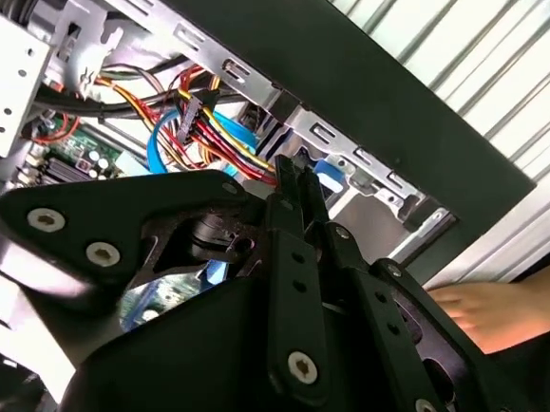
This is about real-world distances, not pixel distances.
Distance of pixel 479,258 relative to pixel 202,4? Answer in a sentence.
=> The distance separating pixel 202,4 and pixel 479,258 is roughly 41.9 cm.
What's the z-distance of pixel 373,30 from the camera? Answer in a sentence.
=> Looking through the camera, pixel 373,30 is about 30.6 cm away.
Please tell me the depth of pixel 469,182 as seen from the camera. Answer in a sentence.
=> The camera depth at pixel 469,182 is 18.2 cm.
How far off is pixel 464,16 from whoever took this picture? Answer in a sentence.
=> Pixel 464,16 is at a depth of 30.5 cm.
